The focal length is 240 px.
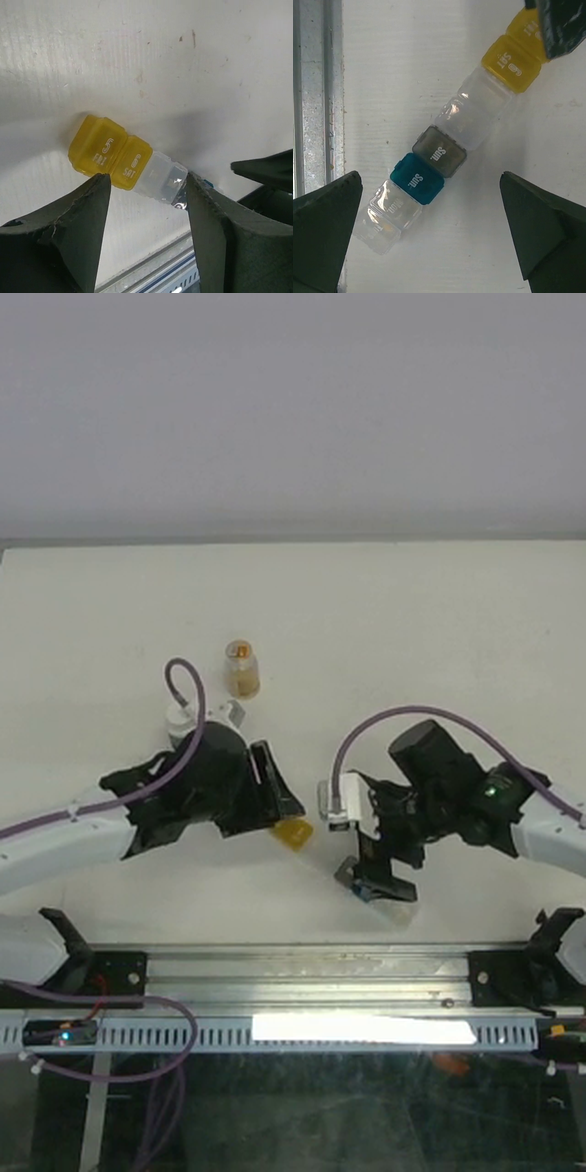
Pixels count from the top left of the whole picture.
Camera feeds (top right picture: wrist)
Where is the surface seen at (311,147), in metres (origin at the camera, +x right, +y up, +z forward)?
(-0.119, -0.001, 0.216)

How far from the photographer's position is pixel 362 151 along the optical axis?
8.38 inches

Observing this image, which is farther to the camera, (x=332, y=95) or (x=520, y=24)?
(x=332, y=95)

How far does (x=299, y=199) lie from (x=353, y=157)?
0.119m

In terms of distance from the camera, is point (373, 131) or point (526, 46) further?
point (373, 131)

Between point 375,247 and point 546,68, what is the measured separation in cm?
21.8

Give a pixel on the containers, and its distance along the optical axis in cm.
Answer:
(439, 152), 18.7 cm

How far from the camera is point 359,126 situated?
0.211 meters

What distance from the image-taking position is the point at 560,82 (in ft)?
0.665

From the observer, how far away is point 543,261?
9.3 cm

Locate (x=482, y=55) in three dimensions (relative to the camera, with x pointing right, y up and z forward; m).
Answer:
(0.036, 0.077, 0.202)

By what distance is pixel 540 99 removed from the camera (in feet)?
0.671

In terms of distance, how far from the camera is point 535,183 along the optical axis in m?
0.211

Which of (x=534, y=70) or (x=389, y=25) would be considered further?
(x=389, y=25)

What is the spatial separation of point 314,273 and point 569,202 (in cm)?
10.2

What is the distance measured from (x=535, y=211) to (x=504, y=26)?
0.163 meters

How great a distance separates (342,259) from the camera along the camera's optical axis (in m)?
0.117

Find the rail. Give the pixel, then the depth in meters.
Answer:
(298, 91), 0.212 meters

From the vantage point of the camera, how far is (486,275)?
8.65 inches
